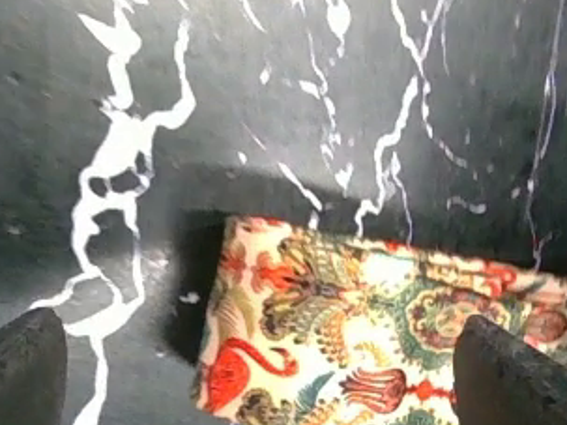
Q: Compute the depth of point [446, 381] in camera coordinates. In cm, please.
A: Estimated at 19.6cm.
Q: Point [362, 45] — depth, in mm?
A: Depth: 212mm.
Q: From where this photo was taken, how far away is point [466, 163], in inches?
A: 9.2in.
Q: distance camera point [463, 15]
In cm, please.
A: It's about 22.0cm away.
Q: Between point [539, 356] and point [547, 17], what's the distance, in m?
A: Close to 0.139m.
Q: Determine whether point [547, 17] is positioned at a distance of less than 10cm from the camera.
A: nope
